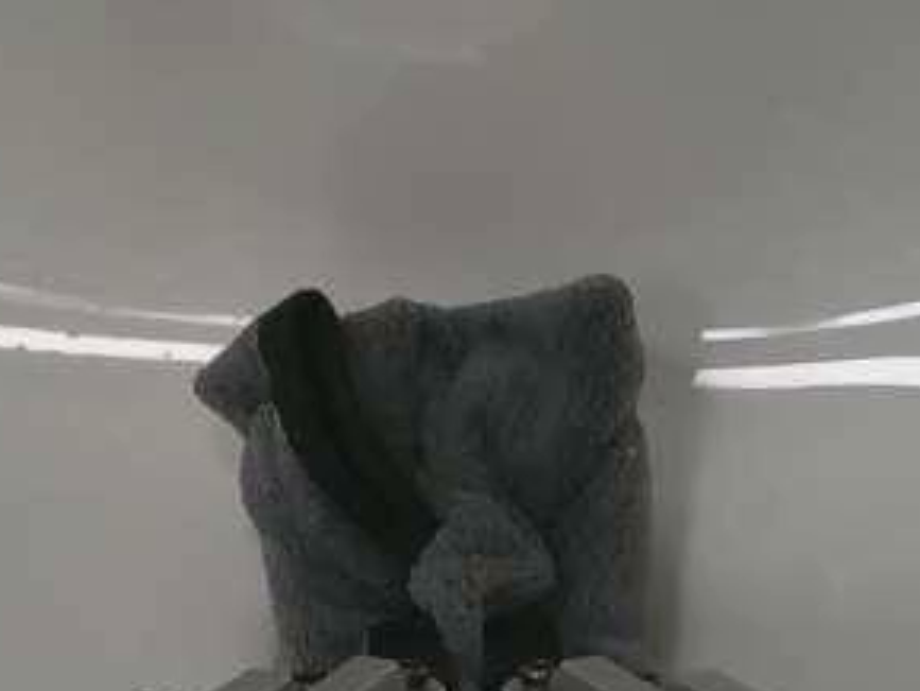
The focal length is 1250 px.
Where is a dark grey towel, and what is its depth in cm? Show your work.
Pixel: (498, 406)
Endpoints: (412, 304), (453, 662)
Apparent size = sqrt((453 - 412)**2 + (662 - 304)**2) = 360 px
Actual size ~ 6.0 cm
Distance from the camera = focal length * actual size / apparent size = 1250 * 6.0 / 360 = 20.8 cm
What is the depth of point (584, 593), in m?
0.20
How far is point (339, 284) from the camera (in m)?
0.25
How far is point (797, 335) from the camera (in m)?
0.22
